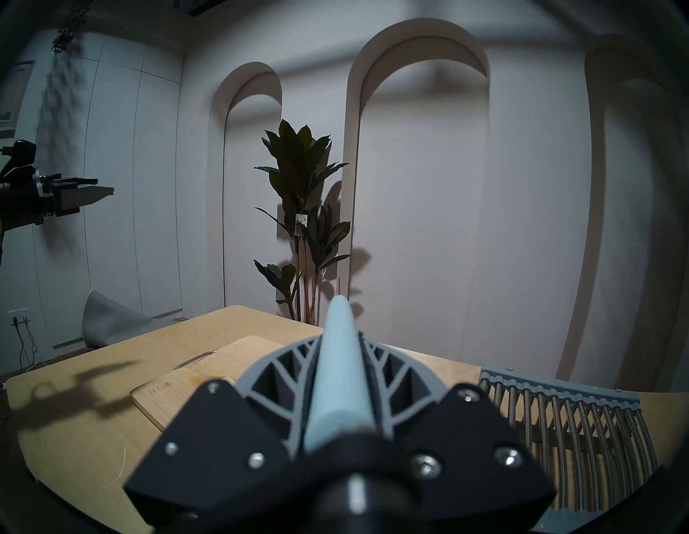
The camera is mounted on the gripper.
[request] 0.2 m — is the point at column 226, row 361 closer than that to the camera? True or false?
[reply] False
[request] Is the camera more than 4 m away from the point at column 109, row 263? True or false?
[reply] False
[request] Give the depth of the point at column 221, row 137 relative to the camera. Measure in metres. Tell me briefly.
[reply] About 2.18 m.
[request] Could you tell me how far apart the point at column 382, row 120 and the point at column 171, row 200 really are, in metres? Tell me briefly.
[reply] About 2.00 m.
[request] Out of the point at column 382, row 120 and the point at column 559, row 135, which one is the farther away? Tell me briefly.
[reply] The point at column 382, row 120 lies farther out.
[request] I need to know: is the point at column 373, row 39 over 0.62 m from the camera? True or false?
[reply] True
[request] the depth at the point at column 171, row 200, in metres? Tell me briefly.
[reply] Somewhere near 2.30 m.
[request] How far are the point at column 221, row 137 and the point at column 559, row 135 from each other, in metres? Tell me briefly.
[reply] My estimate is 2.44 m.
